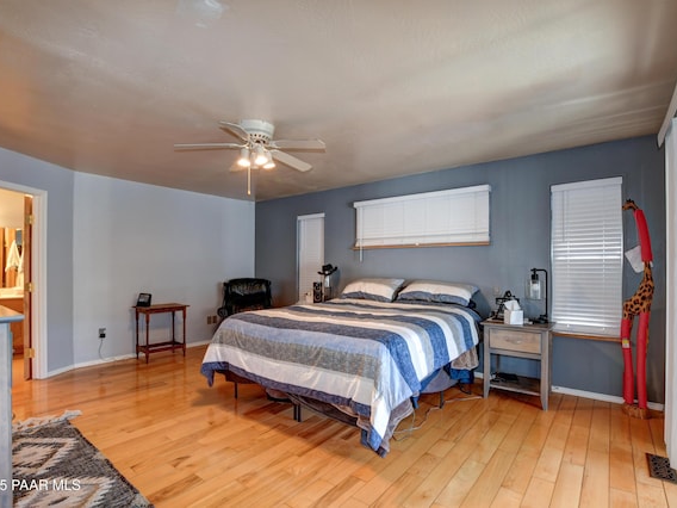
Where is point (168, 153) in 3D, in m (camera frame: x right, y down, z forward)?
(-1.79, -1.06, 3.74)

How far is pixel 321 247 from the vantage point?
5.64 m

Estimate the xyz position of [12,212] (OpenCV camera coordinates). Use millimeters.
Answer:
(-5142, -650, 5642)

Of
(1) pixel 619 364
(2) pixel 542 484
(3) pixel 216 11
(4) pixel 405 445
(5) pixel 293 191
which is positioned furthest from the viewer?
(5) pixel 293 191

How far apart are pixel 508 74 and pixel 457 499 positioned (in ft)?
8.26

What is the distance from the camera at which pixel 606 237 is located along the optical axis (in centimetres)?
330

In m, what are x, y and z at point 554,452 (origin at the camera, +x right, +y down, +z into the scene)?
(1.50, 1.37, 2.39)

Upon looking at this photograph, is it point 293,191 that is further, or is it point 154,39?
point 293,191

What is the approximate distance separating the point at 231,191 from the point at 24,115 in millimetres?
2941

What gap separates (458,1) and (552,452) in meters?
2.80

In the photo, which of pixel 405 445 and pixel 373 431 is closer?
pixel 373 431

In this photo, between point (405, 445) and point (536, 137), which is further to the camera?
point (536, 137)

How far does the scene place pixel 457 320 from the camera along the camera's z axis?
322 cm

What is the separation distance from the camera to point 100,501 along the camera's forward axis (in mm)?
1917

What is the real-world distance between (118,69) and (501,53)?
88.3 inches

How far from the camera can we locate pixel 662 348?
3028 millimetres

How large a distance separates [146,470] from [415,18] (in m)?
3.00

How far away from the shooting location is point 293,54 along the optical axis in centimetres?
197

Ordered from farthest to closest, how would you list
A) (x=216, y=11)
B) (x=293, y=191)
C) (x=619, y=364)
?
(x=293, y=191) > (x=619, y=364) > (x=216, y=11)

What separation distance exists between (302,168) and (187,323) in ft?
12.1

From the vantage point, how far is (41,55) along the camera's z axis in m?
1.99

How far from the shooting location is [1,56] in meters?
2.01

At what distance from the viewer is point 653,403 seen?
3046mm
